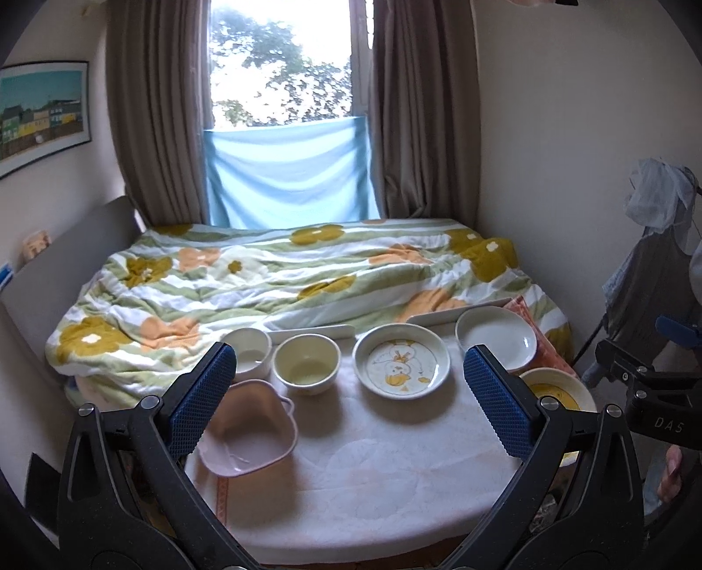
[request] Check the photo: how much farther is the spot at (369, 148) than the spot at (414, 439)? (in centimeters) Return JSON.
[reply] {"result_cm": 113.0}
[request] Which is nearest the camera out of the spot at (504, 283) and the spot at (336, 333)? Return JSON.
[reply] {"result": "spot at (336, 333)"}
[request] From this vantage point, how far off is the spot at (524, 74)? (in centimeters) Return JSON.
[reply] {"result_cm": 78.7}
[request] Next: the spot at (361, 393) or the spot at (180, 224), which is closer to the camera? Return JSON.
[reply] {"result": "spot at (361, 393)"}
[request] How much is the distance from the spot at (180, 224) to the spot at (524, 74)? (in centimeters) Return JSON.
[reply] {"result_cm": 197.5}
